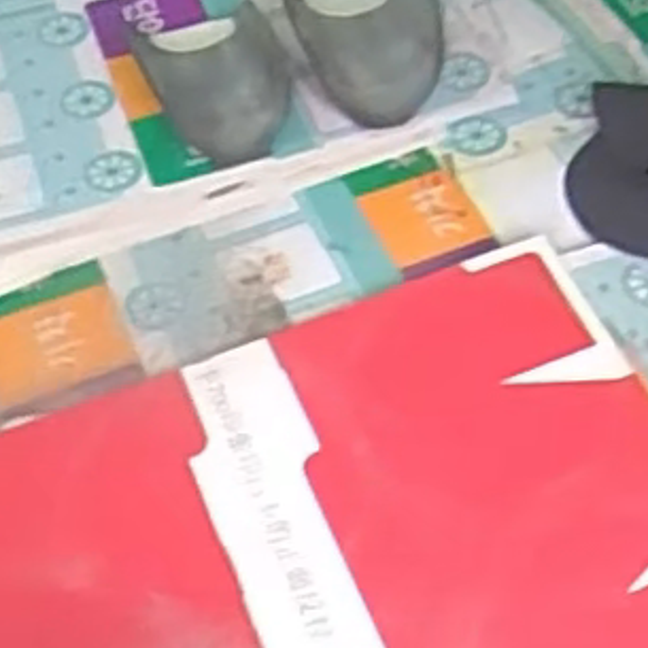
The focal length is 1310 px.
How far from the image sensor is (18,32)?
1.02 metres

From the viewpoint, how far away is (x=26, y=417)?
0.79 metres

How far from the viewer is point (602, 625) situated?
2.254 ft

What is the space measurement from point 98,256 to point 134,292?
1.68 inches

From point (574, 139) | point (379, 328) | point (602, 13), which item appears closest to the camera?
point (379, 328)

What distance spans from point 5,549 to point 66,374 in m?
0.13

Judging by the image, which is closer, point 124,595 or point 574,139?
point 124,595

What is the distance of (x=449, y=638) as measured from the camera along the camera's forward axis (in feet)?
2.27

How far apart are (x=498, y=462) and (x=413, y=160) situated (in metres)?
0.27

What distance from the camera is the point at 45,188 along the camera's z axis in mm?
913

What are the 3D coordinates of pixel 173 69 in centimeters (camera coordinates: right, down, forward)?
(-11.2, -19.0, 97.0)

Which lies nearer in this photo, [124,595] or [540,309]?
[124,595]

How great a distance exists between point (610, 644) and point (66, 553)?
295mm

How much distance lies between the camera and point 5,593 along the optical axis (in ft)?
2.35

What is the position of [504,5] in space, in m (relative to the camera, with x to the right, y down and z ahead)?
(0.145, -0.255, 1.037)

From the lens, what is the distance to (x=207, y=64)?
0.97 metres

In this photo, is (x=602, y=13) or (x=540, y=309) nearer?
(x=540, y=309)

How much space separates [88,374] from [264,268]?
0.441 feet

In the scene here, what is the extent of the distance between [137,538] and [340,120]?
1.166ft

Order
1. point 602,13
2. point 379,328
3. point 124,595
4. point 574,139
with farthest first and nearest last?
point 602,13 > point 574,139 > point 379,328 > point 124,595

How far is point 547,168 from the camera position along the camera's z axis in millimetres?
904

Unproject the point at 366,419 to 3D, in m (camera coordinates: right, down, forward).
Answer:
(0.025, 0.055, 0.761)

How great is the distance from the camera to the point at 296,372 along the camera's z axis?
79.1cm
